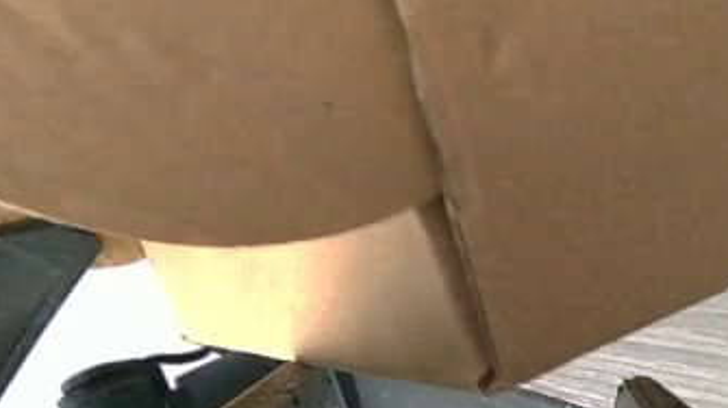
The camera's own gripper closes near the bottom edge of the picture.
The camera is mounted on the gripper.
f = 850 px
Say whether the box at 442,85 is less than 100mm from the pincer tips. Yep
